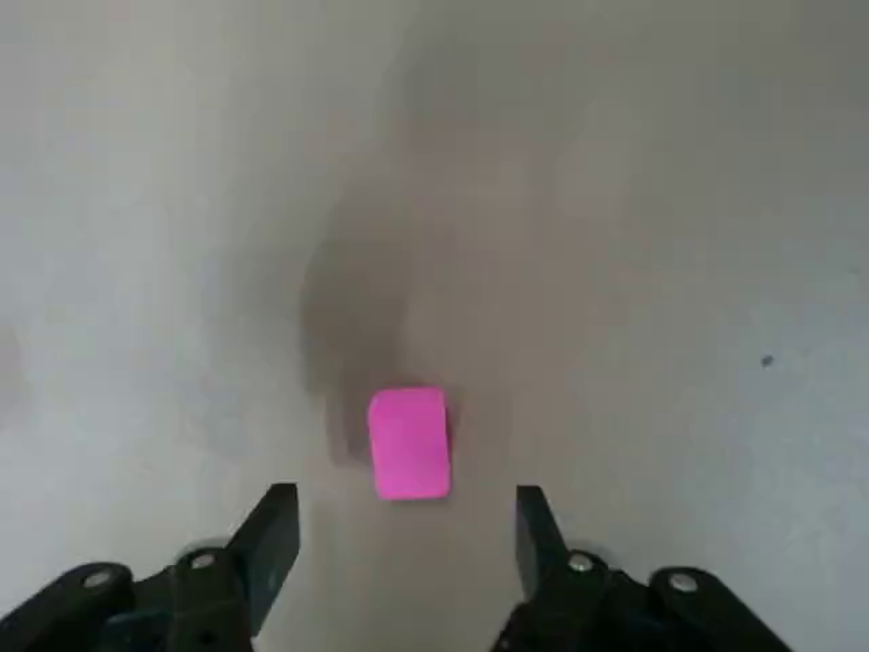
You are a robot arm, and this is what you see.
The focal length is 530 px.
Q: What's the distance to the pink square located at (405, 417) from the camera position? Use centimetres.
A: 16.1 centimetres.
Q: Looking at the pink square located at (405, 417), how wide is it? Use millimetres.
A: 23 millimetres.
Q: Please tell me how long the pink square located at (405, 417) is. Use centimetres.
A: 3.5 centimetres.
